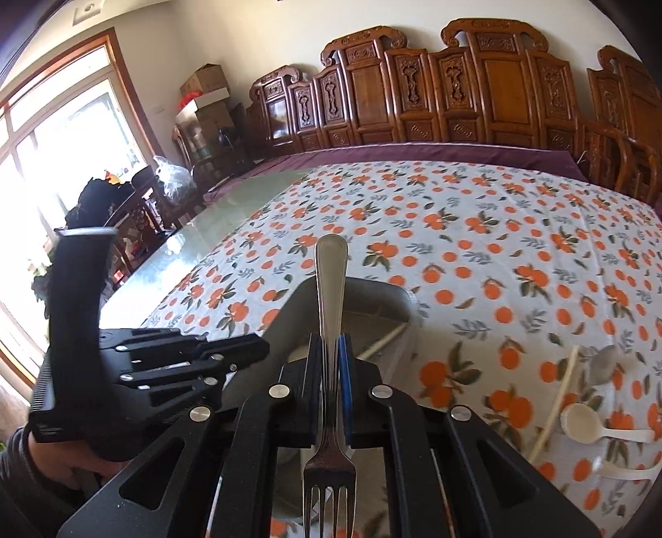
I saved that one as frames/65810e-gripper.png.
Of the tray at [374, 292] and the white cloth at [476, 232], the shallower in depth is the tray.
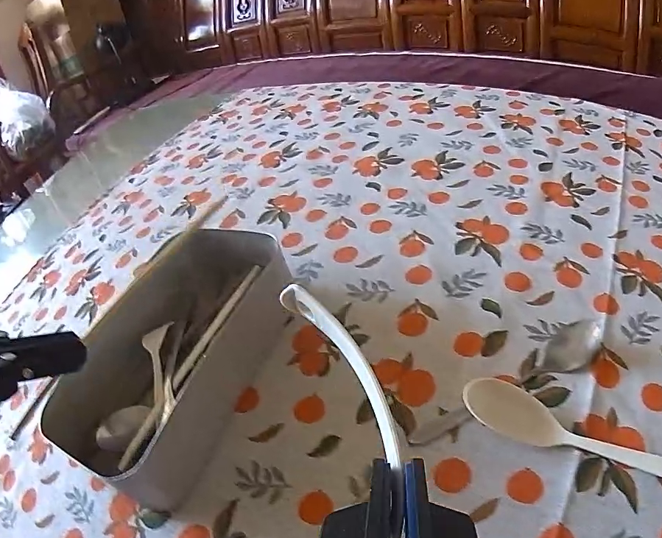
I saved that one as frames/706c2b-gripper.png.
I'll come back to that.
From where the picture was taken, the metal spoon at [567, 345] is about 26 cm away.
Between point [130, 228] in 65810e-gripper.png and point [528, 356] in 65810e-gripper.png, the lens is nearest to point [528, 356] in 65810e-gripper.png.
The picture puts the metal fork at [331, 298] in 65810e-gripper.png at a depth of 13 cm.
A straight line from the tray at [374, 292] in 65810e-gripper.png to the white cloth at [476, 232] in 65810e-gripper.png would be 20 cm long.
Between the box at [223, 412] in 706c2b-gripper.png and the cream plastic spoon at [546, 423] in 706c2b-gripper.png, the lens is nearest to the cream plastic spoon.
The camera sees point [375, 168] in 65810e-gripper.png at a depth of 60 cm.
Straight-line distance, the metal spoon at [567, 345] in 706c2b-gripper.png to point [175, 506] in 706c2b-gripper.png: 28 cm.
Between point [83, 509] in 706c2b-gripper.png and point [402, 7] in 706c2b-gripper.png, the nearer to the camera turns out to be point [83, 509] in 706c2b-gripper.png.
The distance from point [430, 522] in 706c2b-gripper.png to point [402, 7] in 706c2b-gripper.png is 143 cm.
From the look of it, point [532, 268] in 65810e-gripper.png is 24 cm from the camera.
